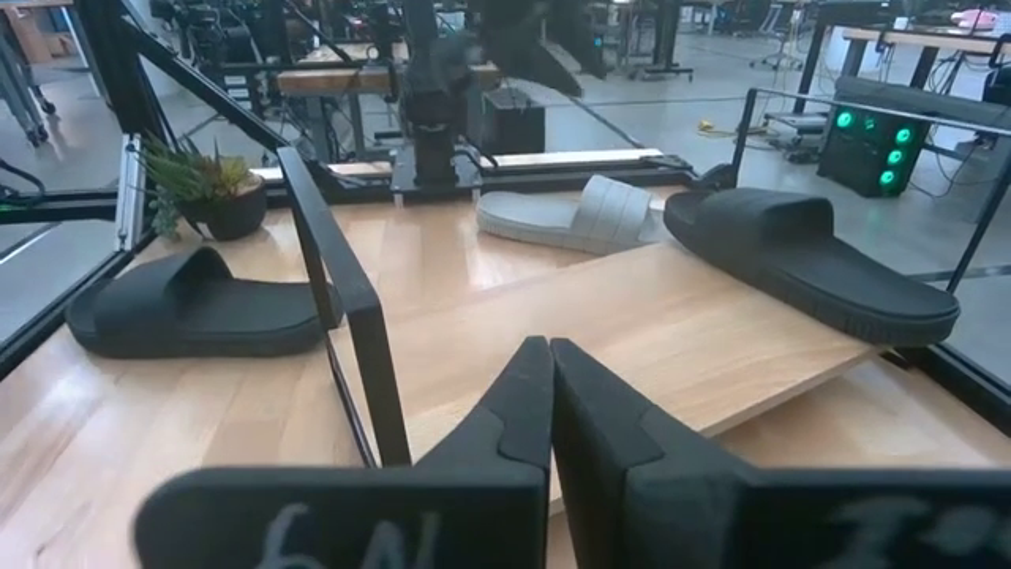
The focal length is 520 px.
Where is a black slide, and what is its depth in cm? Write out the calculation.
Position in the image: (760, 231)
Edge pixels: (690, 191), (951, 326)
Span in the image = sqrt((951 - 690)^2 + (326 - 191)^2) = 294 px
Real span ≈ 23.3 cm
Distance = focal length * real span / span in the image = 520 * 23.3 / 294 = 41.2 cm
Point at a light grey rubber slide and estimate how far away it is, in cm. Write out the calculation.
Position in the image: (605, 223)
Edge pixels: (488, 232), (649, 207)
Span in the image = sqrt((649 - 488)^2 + (232 - 207)^2) = 163 px
Real span ≈ 18.3 cm
Distance = focal length * real span / span in the image = 520 * 18.3 / 163 = 58.4 cm
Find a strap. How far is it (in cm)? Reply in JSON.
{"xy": [138, 302], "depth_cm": 40.3}
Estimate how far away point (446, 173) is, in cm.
71.2
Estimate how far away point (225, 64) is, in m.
1.813
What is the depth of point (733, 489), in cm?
4.0
